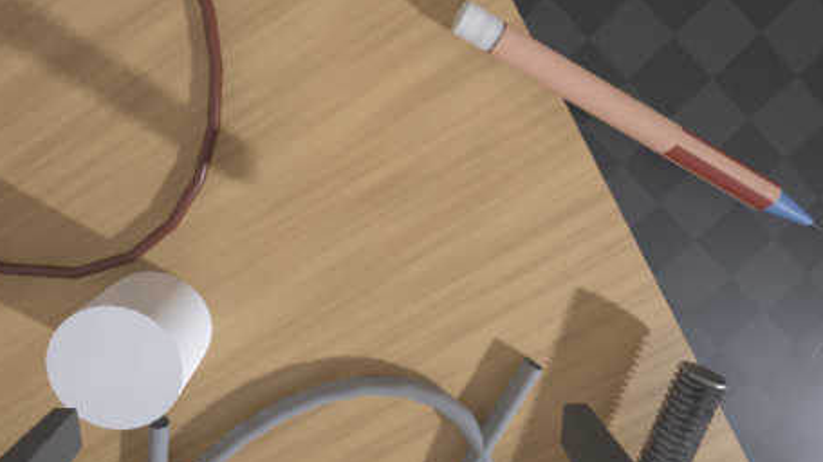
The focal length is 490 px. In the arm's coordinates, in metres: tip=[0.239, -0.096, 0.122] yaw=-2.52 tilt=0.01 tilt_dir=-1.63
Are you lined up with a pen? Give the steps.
Pen: at (623, 112)
Going straight down, the gripper lands at: (332, 335)
Offset right in the image ≈ 0.076 m
Offset up in the image ≈ 0.063 m
Image right, in the arm's axes = (cos(yaw), sin(yaw)) = (cos(-2.52), sin(-2.52)) = (-0.813, -0.582)
Image up, in the arm's axes = (-sin(yaw), cos(yaw)) = (0.582, -0.813)
Move = offset right · image right + offset up · image up = 0.076 · (-0.813, -0.582) + 0.063 · (0.582, -0.813) = (-0.025, -0.095) m
Target = tip + move = (0.239, -0.096) + (-0.025, -0.095) = (0.214, -0.191) m
Length of the move = √((-0.025)² + (-0.095)²) = 0.098 m
Lined up (within 0.02 m)? 0.098 ≥ 0.02, so no
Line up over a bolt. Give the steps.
Bolt: at (677, 430)
Going straight down, the gripper lands at: (332, 335)
Offset right in the image ≈ 0.093 m
Offset up in the image ≈ -0.021 m
Image right, in the arm's axes = (cos(yaw), sin(yaw)) = (cos(-2.52), sin(-2.52)) = (-0.813, -0.582)
Image up, in the arm's axes = (-sin(yaw), cos(yaw)) = (0.582, -0.813)
Move = offset right · image right + offset up · image up = 0.093 · (-0.813, -0.582) + (-0.021) · (0.582, -0.813) = (-0.088, -0.037) m
Target = tip + move = (0.239, -0.096) + (-0.088, -0.037) = (0.151, -0.133) m
Length of the move = √((-0.088)² + (-0.037)²) = 0.095 m
Lined up to begin with (within 0.02 m)? 0.095 ≥ 0.02, so no
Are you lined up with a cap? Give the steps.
Cap: at (130, 351)
Going straight down, the gripper lands at: (332, 335)
Offset right in the image ≈ -0.046 m
Offset up in the image ≈ 0.010 m (measured in the arm's xy plane; from this camera angle, the point appears below the landing spot)
Image right, in the arm's axes = (cos(yaw), sin(yaw)) = (cos(-2.52), sin(-2.52)) = (-0.813, -0.582)
Image up, in the arm's axes = (-sin(yaw), cos(yaw)) = (0.582, -0.813)
Move = offset right · image right + offset up · image up = -0.046 · (-0.813, -0.582) + 0.010 · (0.582, -0.813) = (0.043, 0.019) m
Target = tip + move = (0.239, -0.096) + (0.043, 0.019) = (0.282, -0.077) m
Length of the move = √(0.043² + 0.019²) = 0.047 m
Lined up (within 0.02 m)? 0.047 ≥ 0.02, so no
